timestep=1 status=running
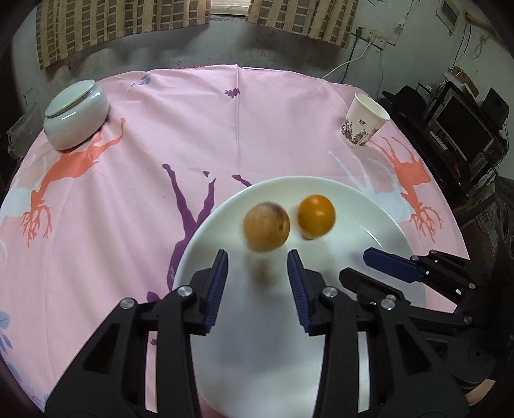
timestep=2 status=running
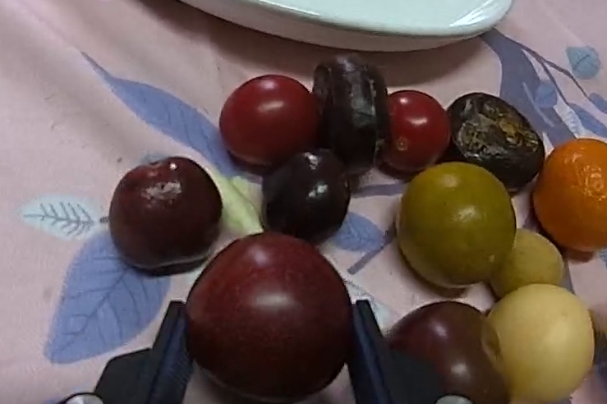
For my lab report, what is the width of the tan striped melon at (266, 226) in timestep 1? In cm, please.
About 3.8cm, judging by the image.
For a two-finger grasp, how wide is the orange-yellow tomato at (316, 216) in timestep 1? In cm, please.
Best guess: 3.6cm.
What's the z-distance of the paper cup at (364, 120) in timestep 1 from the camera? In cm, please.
Approximately 25.8cm.
